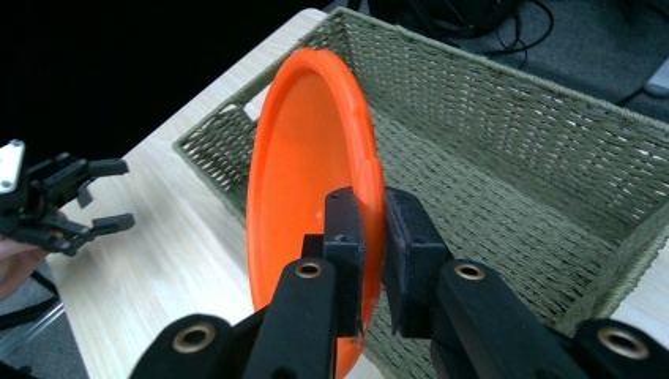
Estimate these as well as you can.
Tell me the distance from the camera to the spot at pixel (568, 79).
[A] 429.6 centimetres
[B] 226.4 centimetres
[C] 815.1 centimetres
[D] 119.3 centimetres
[D]

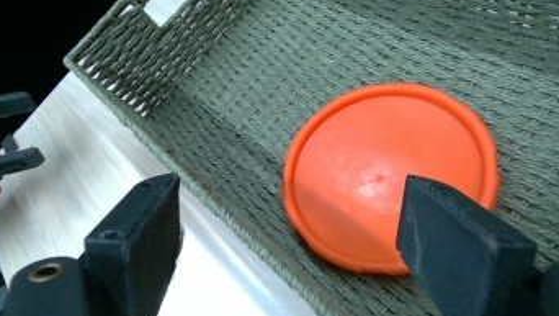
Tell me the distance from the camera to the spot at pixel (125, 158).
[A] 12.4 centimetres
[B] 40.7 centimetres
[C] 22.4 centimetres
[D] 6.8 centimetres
[B]

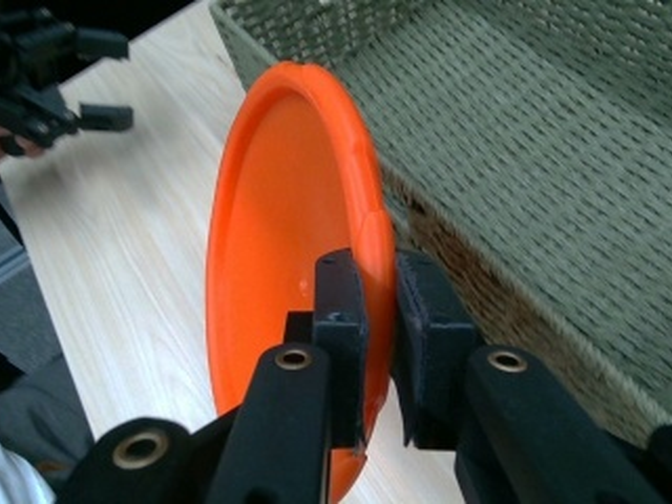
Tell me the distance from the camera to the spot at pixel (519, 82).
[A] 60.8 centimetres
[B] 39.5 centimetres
[B]

